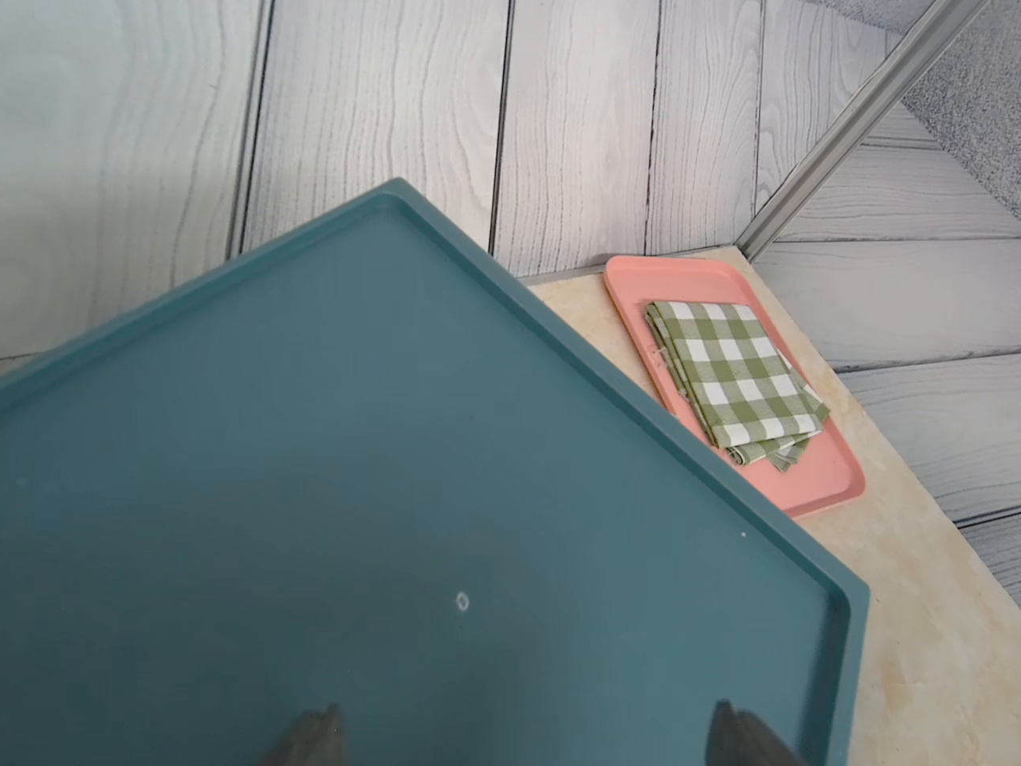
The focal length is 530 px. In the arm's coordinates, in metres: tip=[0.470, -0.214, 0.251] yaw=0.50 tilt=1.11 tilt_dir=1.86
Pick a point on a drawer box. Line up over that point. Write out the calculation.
Drawer box: at (225, 537)
Where the gripper would land: (471, 743)
Offset right in the image ≈ -0.057 m
Offset up in the image ≈ 0.036 m
Image right, in the arm's axes = (cos(yaw), sin(yaw)) = (cos(0.50), sin(0.50)) = (0.878, 0.479)
Image up, in the arm's axes = (-sin(yaw), cos(yaw)) = (-0.479, 0.878)
Move = offset right · image right + offset up · image up = -0.057 · (0.878, 0.479) + 0.036 · (-0.479, 0.878) = (-0.067, 0.004) m
New position = tip + move = (0.470, -0.214) + (-0.067, 0.004) = (0.403, -0.210) m
Distance to move = √((-0.067)² + 0.004²) = 0.067 m
Lined up to begin with (within 0.02 m)? 0.067 ≥ 0.02, so no
